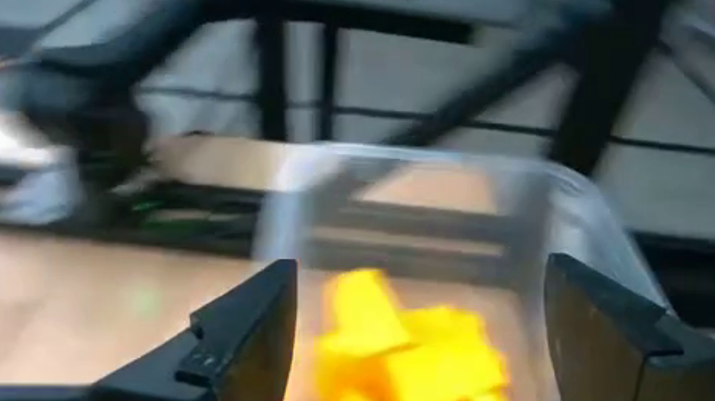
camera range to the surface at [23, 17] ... 264.8 cm
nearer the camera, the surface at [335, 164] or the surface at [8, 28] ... the surface at [335, 164]
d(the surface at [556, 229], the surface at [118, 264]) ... 35.8 cm
